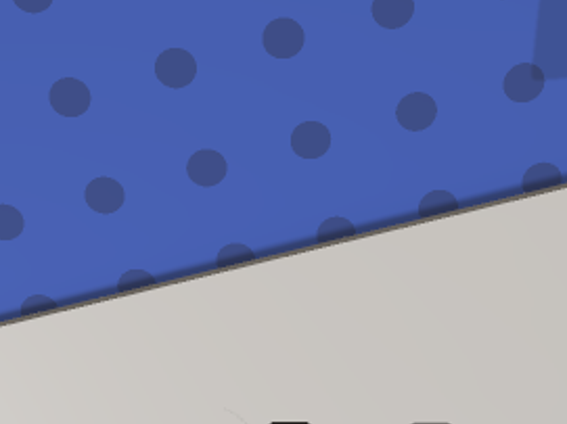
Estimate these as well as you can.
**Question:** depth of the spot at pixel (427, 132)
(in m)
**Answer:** 0.159 m or so.

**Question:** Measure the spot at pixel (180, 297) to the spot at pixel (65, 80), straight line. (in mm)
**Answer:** They're about 43 mm apart.

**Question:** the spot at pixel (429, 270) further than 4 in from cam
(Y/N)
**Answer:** Y

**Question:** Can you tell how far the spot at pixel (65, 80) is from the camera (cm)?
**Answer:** Approximately 15.1 cm.

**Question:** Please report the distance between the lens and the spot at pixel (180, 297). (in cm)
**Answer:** The spot at pixel (180, 297) sits about 16.6 cm away.

